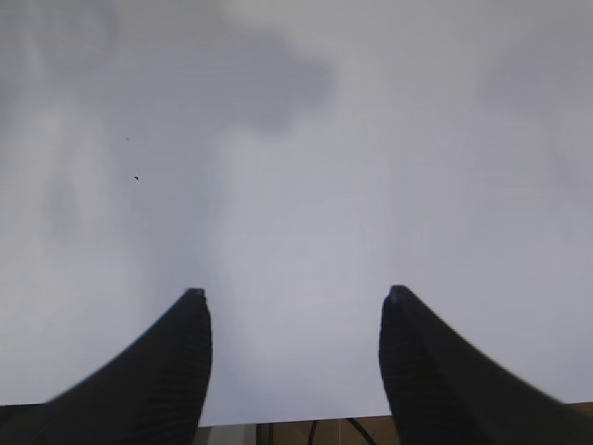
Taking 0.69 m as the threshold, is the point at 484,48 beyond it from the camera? Nope.
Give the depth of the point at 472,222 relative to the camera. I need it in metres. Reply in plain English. Relative to the camera, the point at 472,222 sits at a depth of 0.324 m.
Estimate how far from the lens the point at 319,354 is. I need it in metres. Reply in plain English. The point at 319,354 has a depth from the camera of 0.330 m.
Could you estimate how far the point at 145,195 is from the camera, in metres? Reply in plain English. The point at 145,195 sits 0.312 m from the camera.
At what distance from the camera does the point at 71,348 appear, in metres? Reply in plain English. Seen from the camera, the point at 71,348 lies at a depth of 0.322 m.
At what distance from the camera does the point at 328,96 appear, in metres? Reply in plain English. The point at 328,96 sits 0.309 m from the camera.
